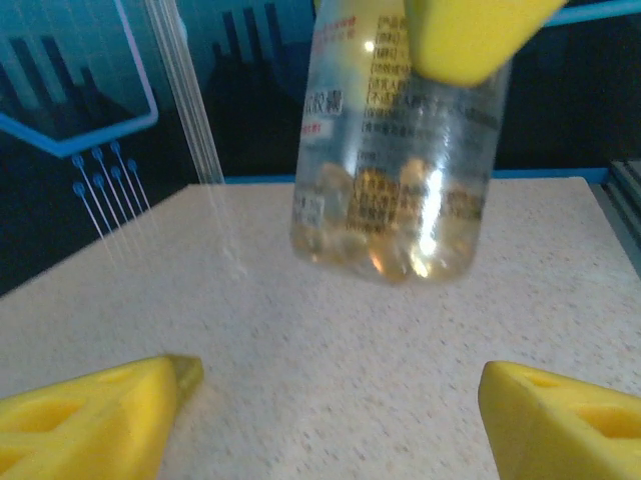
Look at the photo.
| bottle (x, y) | (391, 150) |
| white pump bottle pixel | not in frame |
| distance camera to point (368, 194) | 8.3 centimeters |
